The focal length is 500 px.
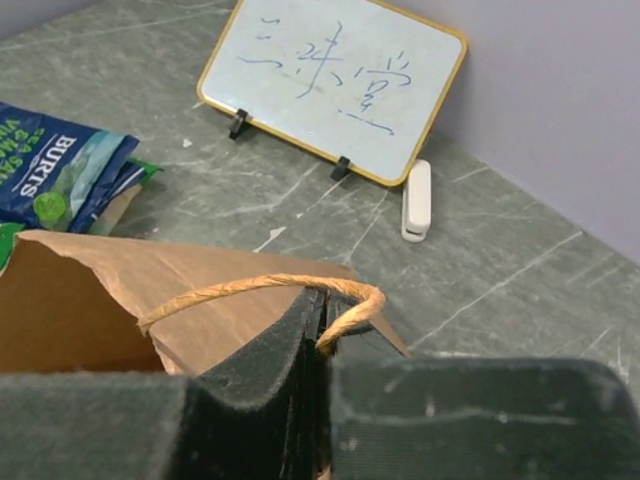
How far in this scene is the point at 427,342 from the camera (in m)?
0.526

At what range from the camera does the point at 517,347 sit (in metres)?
0.532

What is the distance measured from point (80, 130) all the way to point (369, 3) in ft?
1.239

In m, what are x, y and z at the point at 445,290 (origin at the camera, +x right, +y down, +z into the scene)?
(0.144, 0.058, 0.562)

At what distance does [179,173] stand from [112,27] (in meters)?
0.311

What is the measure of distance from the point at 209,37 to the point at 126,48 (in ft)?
0.399

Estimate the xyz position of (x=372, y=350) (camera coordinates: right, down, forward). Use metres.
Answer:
(0.010, 0.020, 0.090)

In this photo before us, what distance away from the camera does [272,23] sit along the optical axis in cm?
63.9

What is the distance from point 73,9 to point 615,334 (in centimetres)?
90.6

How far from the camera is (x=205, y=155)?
63.7cm

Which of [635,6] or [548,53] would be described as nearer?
[635,6]

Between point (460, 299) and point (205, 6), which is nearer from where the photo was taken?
point (460, 299)

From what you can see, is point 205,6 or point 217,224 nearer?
point 217,224

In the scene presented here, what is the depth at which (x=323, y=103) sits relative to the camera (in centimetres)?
62.3

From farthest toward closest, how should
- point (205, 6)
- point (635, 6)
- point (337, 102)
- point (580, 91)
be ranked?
1. point (205, 6)
2. point (337, 102)
3. point (580, 91)
4. point (635, 6)

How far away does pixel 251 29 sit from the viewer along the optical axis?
644 millimetres

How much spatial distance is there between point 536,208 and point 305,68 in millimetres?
352

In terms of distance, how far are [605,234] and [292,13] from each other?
49.5 centimetres

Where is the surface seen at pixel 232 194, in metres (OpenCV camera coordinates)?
(-0.106, -0.055, 0.608)

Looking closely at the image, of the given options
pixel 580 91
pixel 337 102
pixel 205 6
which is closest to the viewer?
pixel 580 91

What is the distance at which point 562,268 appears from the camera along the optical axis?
0.591 m

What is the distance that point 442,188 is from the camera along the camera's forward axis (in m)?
0.642

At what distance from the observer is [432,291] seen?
22.02 inches
